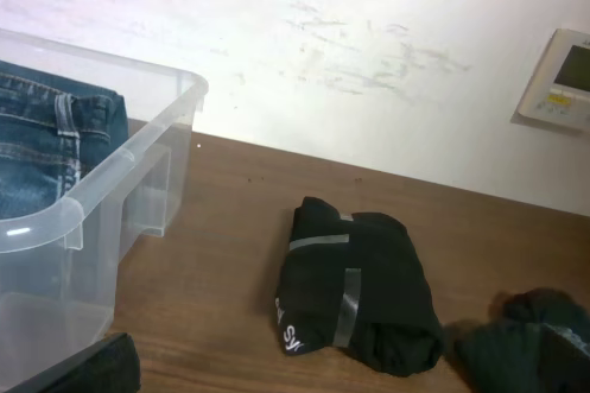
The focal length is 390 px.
Prompt: On which side, left or right, of the fingers is the black garment at pixel (397, 337)?
Response: right

Prompt: Is the container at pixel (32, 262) positioned to the left or right of the gripper in this frame?
Response: left

Prompt: Along the approach axis only, how far from the fingertips to the container? Write numbers in words.
Response: eighty-one millimetres

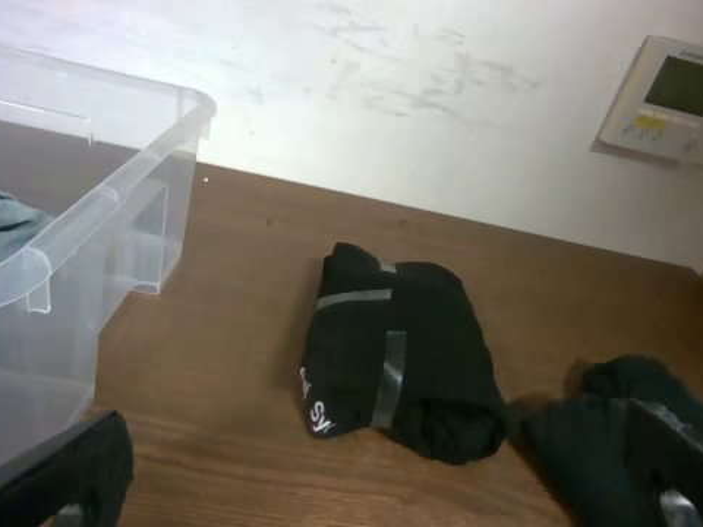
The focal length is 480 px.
Prompt: On which side, left or right, of the fingers is the black garment at pixel (450, 417)?
Response: right

Prompt: Is the container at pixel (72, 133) positioned to the left or right of the gripper in this frame?
Response: left

Prompt: Along the approach axis only, how far from the fingertips to the container? Write numbers in words.
Response: three hundred eighteen millimetres

